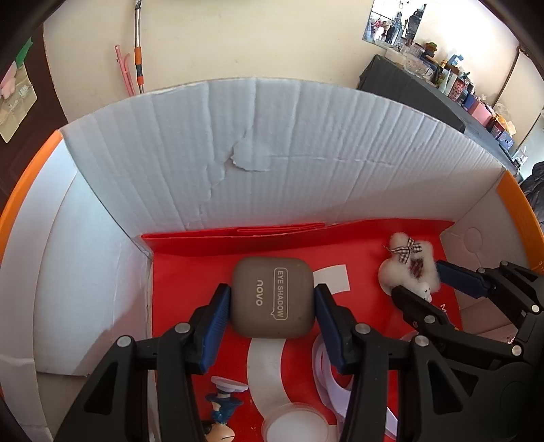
The blue cartoon figurine and the red paper bag: which is further from the camera?
=> red paper bag
Which is nearer to us in this shot, the eye shadow case or the cardboard box?
=> cardboard box
check: width of the eye shadow case < 92 millimetres?
=> yep
